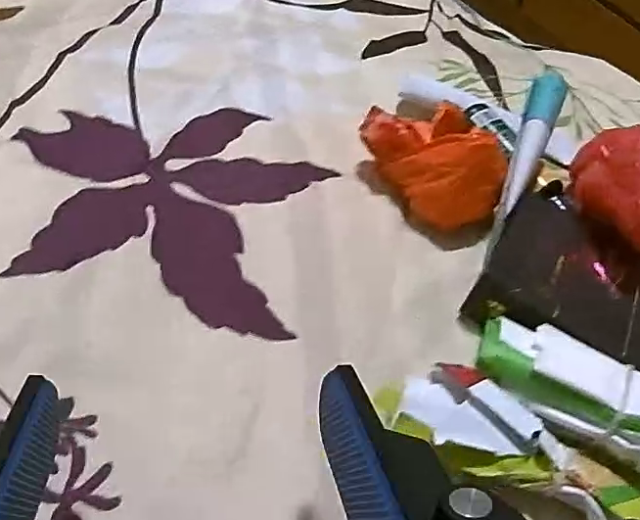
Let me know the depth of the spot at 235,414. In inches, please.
roughly 6.5 inches
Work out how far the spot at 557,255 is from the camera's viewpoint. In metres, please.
roughly 0.200 metres
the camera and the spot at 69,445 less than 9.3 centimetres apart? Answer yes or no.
no
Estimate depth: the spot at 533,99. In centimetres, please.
roughly 23.2 centimetres
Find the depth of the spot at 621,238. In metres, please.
roughly 0.213 metres
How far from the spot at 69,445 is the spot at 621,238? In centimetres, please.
roughly 20.4 centimetres
